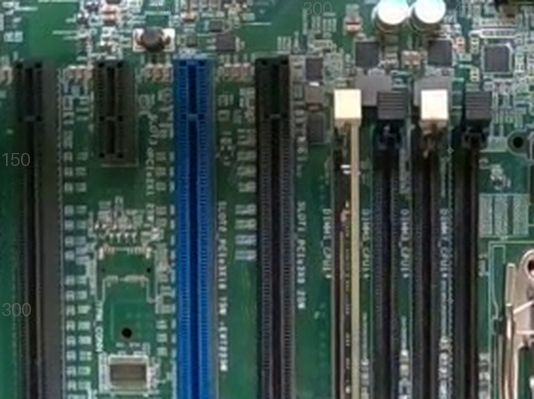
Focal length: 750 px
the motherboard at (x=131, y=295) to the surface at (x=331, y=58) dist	0.081 meters
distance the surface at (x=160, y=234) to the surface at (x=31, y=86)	0.050 meters
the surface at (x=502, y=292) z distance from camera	0.192 meters
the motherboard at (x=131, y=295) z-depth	0.198 meters
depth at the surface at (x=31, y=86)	0.194 meters
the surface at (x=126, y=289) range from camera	0.198 meters
